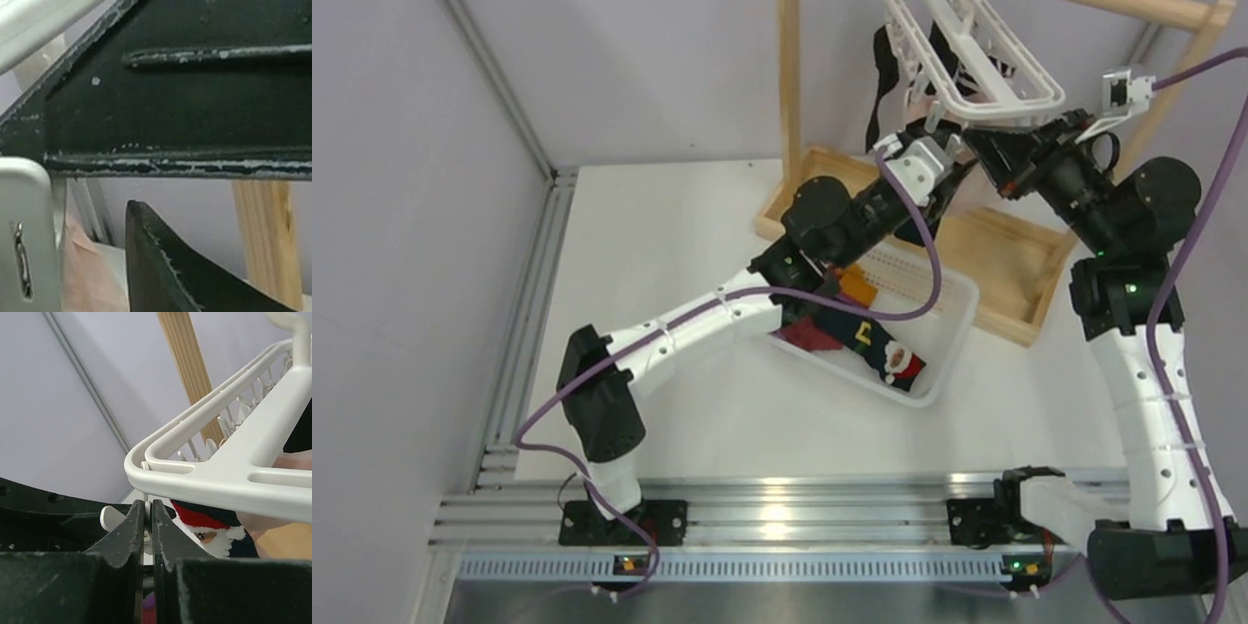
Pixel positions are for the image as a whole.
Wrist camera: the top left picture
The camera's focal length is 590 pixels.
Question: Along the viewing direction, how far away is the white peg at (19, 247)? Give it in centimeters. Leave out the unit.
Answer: 12.5

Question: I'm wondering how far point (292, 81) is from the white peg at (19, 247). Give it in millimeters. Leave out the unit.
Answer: 65

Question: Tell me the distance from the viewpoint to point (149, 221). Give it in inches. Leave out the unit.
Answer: 5.0

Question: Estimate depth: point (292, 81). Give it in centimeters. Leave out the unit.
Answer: 11.5

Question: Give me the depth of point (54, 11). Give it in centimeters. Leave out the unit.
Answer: 13.8

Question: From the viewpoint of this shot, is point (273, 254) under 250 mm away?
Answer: nope

